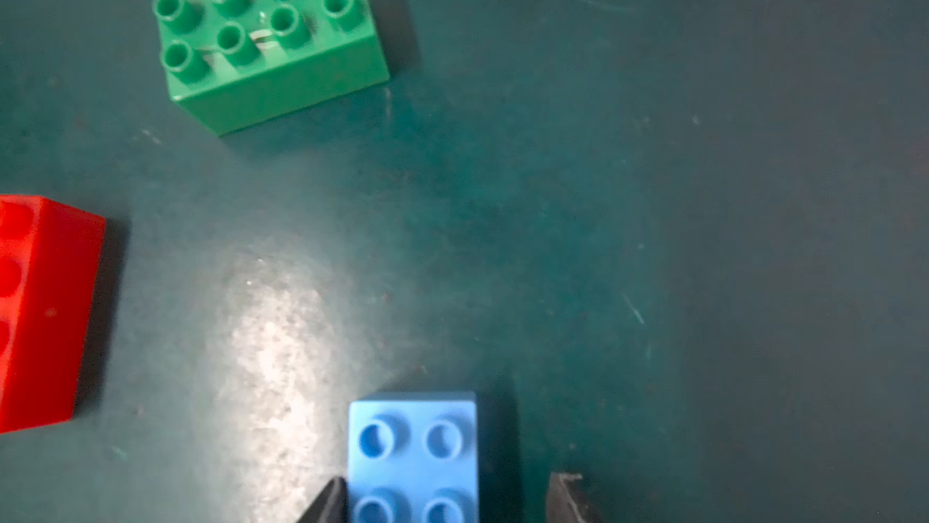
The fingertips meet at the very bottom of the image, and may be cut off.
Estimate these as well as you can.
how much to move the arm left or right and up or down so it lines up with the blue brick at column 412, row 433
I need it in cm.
0.6 cm to the left and 2.1 cm up in the gripper's frame.
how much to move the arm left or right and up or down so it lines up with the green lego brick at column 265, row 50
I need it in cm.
5.3 cm to the left and 10.3 cm up in the gripper's frame.
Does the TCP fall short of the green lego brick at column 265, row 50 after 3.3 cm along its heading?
Yep.
